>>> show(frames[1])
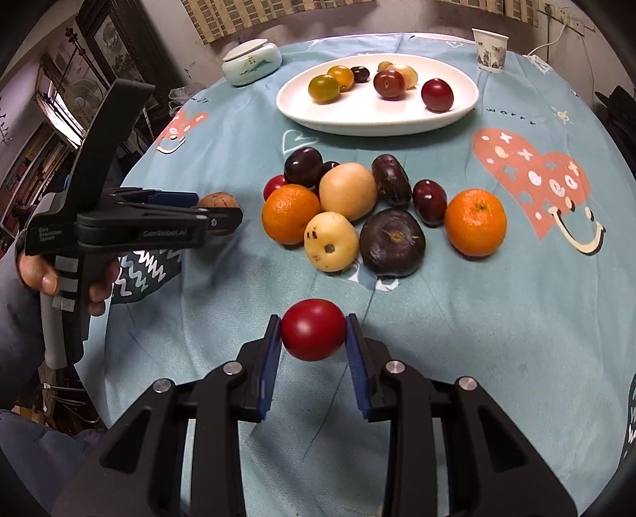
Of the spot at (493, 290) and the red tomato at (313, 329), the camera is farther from the spot at (493, 290).
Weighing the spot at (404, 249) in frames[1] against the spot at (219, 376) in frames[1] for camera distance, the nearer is the spot at (219, 376) in frames[1].
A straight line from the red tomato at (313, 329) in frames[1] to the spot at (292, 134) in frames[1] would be 23.1 centimetres long.
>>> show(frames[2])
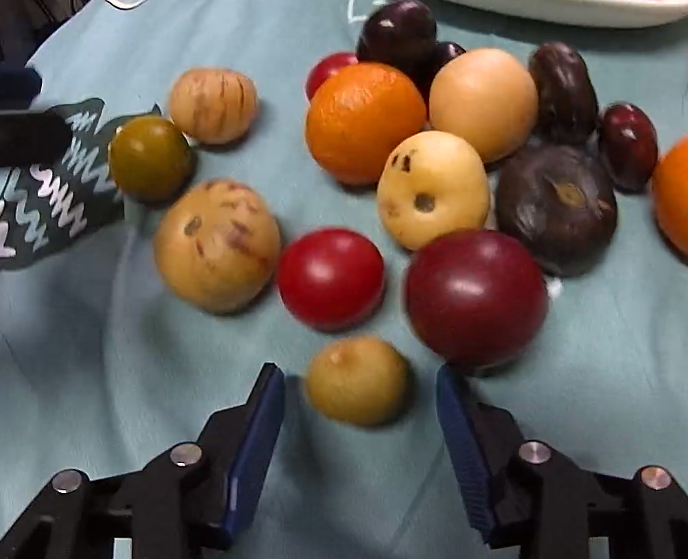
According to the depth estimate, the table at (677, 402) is 10.0 centimetres from the camera.
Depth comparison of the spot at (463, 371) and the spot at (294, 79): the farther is the spot at (294, 79).
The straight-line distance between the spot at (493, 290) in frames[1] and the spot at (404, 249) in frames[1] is 7.2 centimetres.
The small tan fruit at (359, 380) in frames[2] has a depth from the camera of 10.7 centimetres.
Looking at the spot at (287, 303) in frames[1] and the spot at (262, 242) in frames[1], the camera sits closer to the spot at (287, 303) in frames[1].
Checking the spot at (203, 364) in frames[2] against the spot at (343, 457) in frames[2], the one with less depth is the spot at (343, 457) in frames[2].
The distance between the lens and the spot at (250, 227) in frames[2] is 12.7 centimetres.
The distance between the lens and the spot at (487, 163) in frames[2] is 14.6 centimetres.
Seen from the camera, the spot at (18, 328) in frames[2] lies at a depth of 16.8 centimetres.
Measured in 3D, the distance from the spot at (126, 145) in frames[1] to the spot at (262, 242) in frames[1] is 300.4 centimetres.
